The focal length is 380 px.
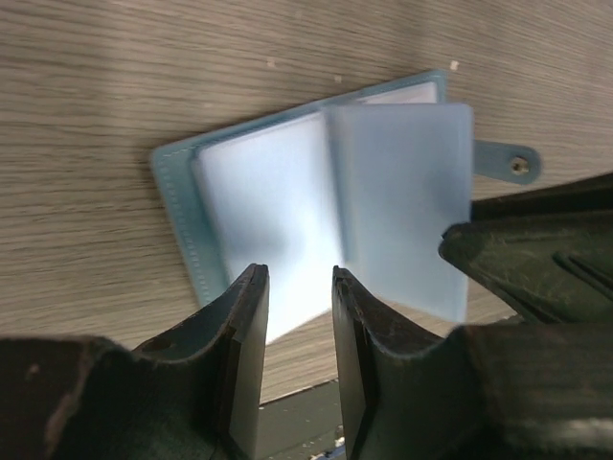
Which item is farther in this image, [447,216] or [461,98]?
[461,98]

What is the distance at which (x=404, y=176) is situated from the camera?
0.154m

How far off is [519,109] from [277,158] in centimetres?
19.2

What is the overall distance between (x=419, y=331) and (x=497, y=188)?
0.217 m

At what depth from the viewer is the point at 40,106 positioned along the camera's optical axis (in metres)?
0.118

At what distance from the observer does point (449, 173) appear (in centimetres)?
14.2

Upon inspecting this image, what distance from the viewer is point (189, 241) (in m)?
0.153

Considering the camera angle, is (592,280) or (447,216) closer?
(592,280)

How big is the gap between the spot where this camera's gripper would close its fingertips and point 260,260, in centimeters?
2.3

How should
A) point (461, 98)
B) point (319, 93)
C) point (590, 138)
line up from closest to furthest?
point (319, 93), point (461, 98), point (590, 138)

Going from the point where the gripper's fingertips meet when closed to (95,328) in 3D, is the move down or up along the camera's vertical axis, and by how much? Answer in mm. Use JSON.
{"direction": "down", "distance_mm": 20}

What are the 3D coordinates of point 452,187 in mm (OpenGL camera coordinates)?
(55, 17, -142)

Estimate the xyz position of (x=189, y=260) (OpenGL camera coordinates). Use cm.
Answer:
(-4.9, -1.2, -15.6)

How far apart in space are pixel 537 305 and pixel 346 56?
129 millimetres

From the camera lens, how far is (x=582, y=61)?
276 millimetres

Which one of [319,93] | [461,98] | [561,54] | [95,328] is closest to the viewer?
[95,328]

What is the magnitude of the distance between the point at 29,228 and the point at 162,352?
92mm

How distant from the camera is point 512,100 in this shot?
0.245 meters

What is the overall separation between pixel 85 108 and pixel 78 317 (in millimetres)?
77

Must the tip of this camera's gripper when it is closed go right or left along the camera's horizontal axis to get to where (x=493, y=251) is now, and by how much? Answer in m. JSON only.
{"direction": "right", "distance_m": 0.065}

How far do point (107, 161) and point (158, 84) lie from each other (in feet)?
0.108

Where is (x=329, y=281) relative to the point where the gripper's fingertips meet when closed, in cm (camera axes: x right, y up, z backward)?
(1.5, -0.7, -4.2)

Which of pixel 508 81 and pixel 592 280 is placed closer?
pixel 592 280

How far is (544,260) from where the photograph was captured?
0.390 ft

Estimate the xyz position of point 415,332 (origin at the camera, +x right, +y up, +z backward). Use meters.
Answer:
(0.024, -0.022, -0.084)

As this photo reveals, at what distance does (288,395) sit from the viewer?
0.709ft

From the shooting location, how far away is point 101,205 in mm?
136
